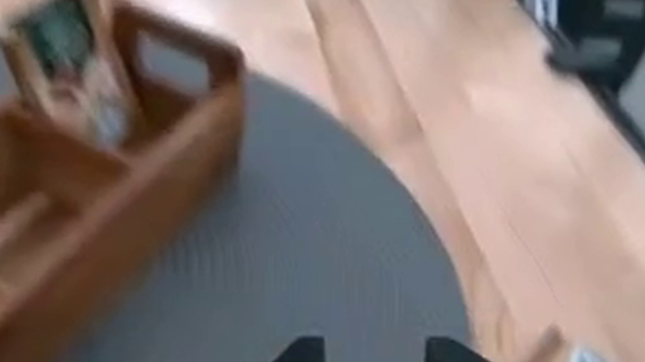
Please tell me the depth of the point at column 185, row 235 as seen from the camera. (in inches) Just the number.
12.8

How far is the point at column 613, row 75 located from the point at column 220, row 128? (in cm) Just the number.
34.4

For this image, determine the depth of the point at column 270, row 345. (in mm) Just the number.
287

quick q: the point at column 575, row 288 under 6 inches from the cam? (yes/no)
No

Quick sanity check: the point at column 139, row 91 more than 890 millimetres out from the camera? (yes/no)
No

